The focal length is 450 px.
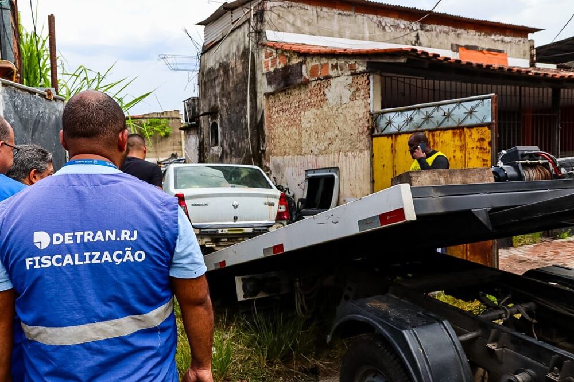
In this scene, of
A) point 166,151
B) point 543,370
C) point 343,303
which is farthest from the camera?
point 166,151

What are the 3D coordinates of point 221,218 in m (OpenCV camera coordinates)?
(-0.84, 0.35, 5.81)

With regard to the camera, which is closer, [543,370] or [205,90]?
[543,370]

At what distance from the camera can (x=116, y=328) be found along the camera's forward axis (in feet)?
4.70

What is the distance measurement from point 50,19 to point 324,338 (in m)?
4.63

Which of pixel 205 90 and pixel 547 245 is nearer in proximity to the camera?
pixel 547 245

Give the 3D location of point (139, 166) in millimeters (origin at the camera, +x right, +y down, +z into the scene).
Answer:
(-1535, -260, 4715)

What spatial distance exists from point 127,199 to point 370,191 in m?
7.21

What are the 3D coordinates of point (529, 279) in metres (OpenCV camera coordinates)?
(1.55, 0.57, 2.89)

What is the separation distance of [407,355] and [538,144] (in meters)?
12.0

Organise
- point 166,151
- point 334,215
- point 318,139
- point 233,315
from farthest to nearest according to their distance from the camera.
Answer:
point 166,151
point 318,139
point 233,315
point 334,215

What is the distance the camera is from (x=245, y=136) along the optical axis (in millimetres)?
12492

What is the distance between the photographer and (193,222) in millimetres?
5664

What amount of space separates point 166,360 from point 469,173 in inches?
74.8

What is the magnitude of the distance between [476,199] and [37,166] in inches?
106

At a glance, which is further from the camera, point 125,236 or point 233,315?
point 233,315

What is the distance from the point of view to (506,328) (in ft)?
7.10

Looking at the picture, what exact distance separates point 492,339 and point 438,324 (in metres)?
0.27

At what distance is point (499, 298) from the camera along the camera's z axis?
2928 millimetres

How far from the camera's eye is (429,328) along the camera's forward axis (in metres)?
2.14

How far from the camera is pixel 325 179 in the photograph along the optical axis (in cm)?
929

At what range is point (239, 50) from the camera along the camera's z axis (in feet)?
41.1

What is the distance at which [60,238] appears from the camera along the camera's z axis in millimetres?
1382
